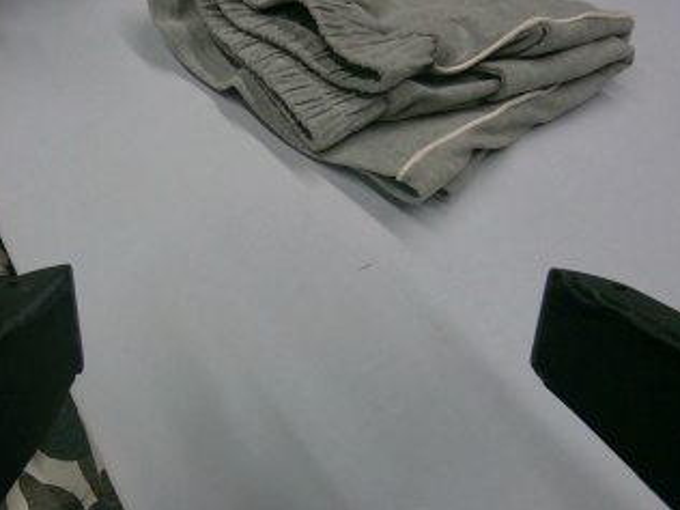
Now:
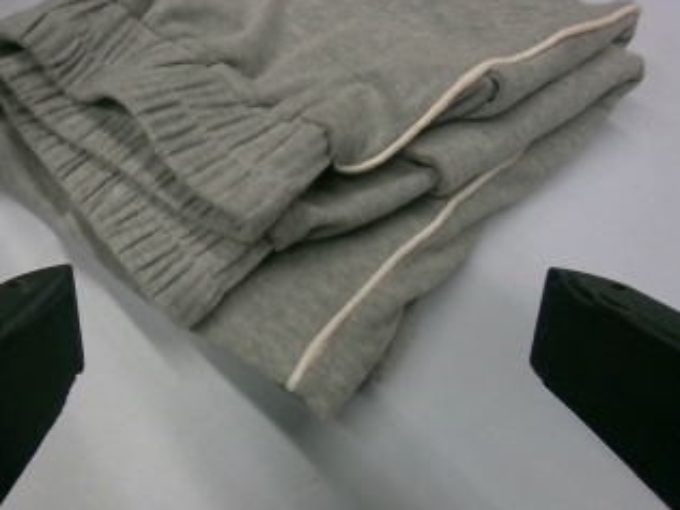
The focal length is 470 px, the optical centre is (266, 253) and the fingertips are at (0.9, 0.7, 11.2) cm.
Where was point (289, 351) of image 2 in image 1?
[397, 161]
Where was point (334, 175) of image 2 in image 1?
[431, 74]
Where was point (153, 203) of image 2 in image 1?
[305, 72]
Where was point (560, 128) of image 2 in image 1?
[579, 79]
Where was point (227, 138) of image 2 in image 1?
[363, 39]
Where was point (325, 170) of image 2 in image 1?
[429, 65]
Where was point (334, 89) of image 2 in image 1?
[436, 23]
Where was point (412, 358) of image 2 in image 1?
[471, 193]
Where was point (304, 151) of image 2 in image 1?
[421, 46]
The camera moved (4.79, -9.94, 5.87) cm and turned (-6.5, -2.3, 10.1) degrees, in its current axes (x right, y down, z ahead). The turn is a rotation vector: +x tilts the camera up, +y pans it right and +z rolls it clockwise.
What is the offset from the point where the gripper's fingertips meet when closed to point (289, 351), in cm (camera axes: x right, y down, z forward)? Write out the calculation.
Match in image 1: (397, 161)
Lens distortion: small
Corrected for the turn = (397, 161) rotated by (6.5, 2.3, -10.1) degrees = (398, 78)
Shift in y = 78 - 351 = -273 px
Pixels from centre = 78 - 253 = -175 px
Depth = (focal length * move down - pixels from centre * move ahead) / shift = (470 * (-9.94) - (-175) * 5.87) / (-273) = (-4671.8 - (-1027.25)) / (-273) = -3644.55 / (-273) = 13.4 cm
Right of the camera = (x - centre x) * depth / focal length = (289 - 266) * 13.4 / 470 = 0.7 cm
Down from the camera = (y - centre y) * depth / focal length = (351 - 253) * 13.4 / 470 = 2.8 cm
From the fingertips = (right, down, depth) - fingertips = (0.7, 2.8, 13.4) - (0.9, 0.7, 11.2) = (-0.2, 2.1, 2.2) cm
Between the fingers? no
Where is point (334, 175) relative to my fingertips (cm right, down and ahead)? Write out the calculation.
Match in image 1: (431, 74)
Lens distortion: small
Corrected for the turn = (431, 74) rotated by (6.5, 2.3, -10.1) degrees = (421, -23)
Shift in y = -23 - 175 = -198 px
Pixels from centre = -23 - 253 = -276 px
Depth = (focal length * move down - pixels from centre * move ahead) / shift = (470 * (-9.94) - (-276) * 5.87) / (-198) = (-4671.8 - (-1620.12)) / (-198) = -3051.68 / (-198) = 15.4 cm
Right of the camera = (x - centre x) * depth / focal length = (334 - 266) * 15.4 / 470 = 2.2 cm
Down from the camera = (y - centre y) * depth / focal length = (175 - 253) * 15.4 / 470 = -2.6 cm
From the fingertips = (right, down, depth) - fingertips = (2.2, -2.6, 15.4) - (0.9, 0.7, 11.2) = (1.3, -3.3, 4.2) cm
Between the fingers? no
